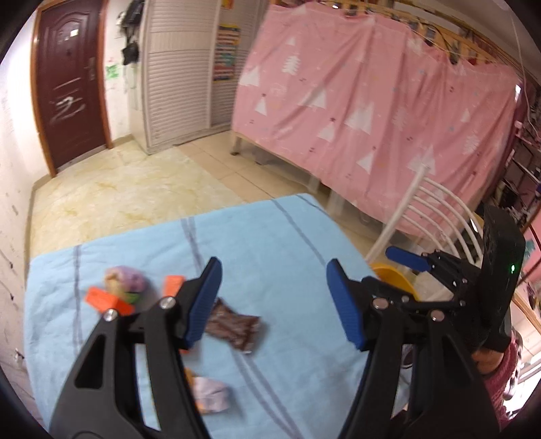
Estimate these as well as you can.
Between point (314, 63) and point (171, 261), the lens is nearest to point (171, 261).
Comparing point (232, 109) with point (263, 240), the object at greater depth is point (232, 109).
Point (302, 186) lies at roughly 1.75 meters from the camera.
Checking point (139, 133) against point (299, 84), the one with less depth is point (299, 84).
